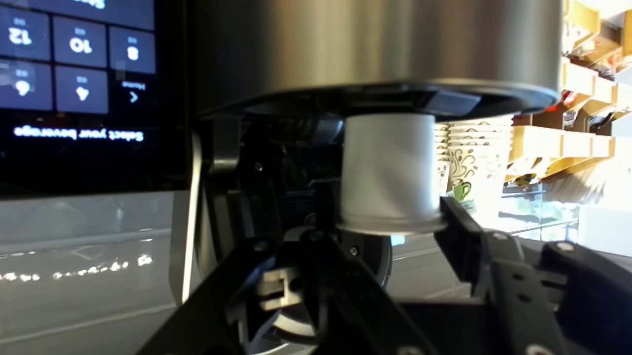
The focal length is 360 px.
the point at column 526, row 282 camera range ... 9.4 cm
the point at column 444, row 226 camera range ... 14.0 cm
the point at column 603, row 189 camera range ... 84.3 cm
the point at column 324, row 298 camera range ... 10.1 cm
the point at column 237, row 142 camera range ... 16.5 cm
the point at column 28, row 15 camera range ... 12.8 cm
